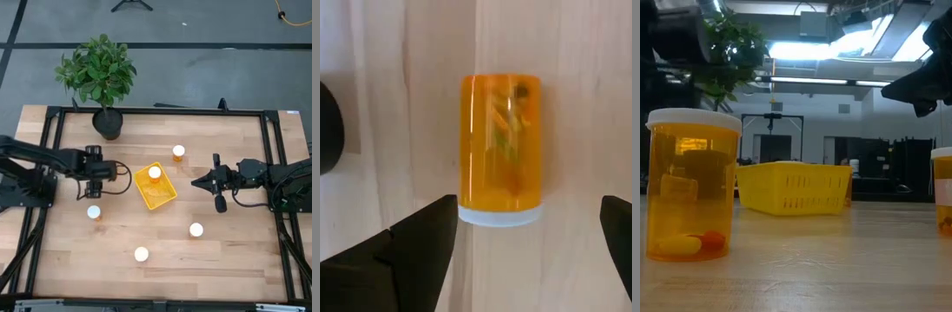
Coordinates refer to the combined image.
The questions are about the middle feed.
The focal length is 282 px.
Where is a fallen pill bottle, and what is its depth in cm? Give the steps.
Pixel: (501, 149)
Endpoints: (500, 74), (500, 226)
Apparent size = 226 - 74 = 152 px
Physical size ≈ 6.5 cm
Distance = focal length × physical size / apparent size = 282 × 6.5 / 152 = 12.1 cm
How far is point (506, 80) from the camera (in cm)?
11.7
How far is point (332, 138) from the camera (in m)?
0.195
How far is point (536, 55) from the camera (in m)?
0.142
